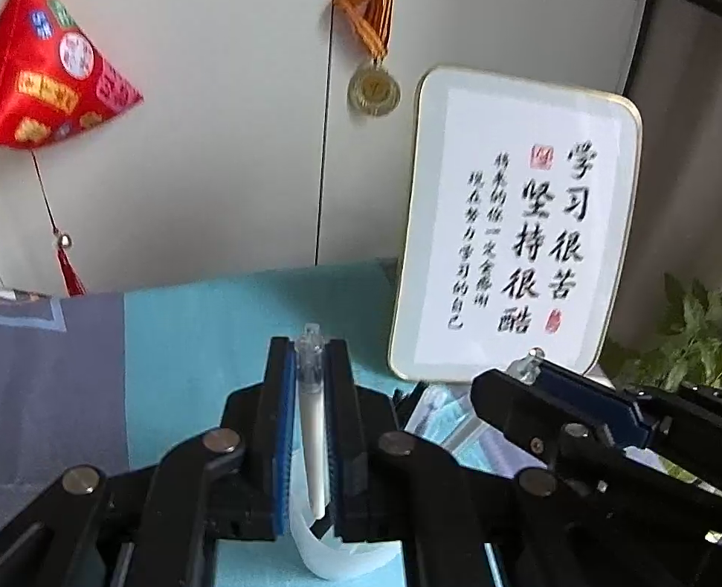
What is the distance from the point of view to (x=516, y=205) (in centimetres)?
31.7

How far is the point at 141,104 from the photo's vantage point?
0.448 meters

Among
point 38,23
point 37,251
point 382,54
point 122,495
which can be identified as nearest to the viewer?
point 122,495

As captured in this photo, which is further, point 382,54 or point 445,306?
point 382,54

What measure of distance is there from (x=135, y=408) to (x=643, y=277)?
2.741 feet

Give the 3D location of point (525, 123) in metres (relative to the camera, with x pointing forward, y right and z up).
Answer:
(0.297, 0.121, 0.118)

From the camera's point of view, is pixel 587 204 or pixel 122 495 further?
pixel 587 204

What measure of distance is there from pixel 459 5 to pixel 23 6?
0.502 metres

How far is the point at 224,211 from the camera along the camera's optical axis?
58.9 cm

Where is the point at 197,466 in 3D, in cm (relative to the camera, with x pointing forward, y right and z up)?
(7.3, -2.8, -3.1)

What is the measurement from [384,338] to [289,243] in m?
0.319

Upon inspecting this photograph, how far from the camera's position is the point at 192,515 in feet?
0.201

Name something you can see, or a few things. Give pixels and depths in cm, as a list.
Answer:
- blue-grey covered table (193, 340): 36.1 cm
- frosted translucent plastic pen cup (334, 558): 20.2 cm

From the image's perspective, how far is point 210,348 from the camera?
14.13 inches

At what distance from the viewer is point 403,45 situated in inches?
19.73

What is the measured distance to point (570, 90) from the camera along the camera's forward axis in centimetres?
29.0

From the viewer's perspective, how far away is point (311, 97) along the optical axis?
51.5 cm

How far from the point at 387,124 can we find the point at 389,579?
0.520 metres
